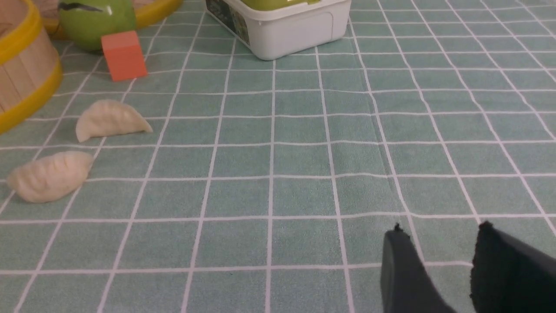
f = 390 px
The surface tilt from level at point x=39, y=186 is 62°.
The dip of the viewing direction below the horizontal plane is 42°.
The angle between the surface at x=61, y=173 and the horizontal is 53°.
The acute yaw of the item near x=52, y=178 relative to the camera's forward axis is 61°.
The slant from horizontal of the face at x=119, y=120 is 73°.
